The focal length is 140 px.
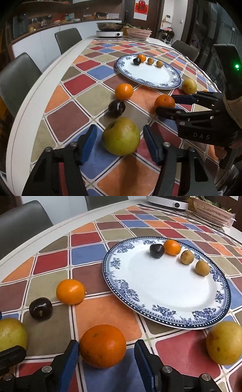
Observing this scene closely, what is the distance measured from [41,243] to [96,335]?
1.018 feet

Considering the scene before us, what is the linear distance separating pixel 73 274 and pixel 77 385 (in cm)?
16.2

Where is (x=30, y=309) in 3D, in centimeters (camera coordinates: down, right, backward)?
(1.7, -10.6, -13.7)

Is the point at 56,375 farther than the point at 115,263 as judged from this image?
No

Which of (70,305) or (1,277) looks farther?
(1,277)

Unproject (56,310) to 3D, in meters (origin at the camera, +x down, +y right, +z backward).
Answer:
(0.021, -0.082, -0.161)

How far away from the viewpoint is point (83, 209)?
3.364ft

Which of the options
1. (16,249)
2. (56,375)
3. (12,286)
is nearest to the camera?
(56,375)

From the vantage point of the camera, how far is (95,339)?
0.10m

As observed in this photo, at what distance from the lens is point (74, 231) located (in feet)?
1.10

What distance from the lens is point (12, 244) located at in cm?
52.1

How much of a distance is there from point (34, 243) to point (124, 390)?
15.12 inches

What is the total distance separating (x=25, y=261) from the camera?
0.24 m

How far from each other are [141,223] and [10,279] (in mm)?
378

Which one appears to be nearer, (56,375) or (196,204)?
(56,375)

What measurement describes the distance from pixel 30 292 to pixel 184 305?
226mm

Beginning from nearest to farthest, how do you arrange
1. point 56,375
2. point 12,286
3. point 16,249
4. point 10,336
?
point 56,375, point 10,336, point 12,286, point 16,249

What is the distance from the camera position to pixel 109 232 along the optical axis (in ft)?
1.06

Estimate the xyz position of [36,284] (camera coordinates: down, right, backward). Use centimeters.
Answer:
(-1.8, -13.5, -19.4)

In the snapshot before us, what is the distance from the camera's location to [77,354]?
100 millimetres

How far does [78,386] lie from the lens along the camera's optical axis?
0.341ft

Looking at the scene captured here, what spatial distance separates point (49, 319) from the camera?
0.15 metres

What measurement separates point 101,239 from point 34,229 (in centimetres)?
57.2
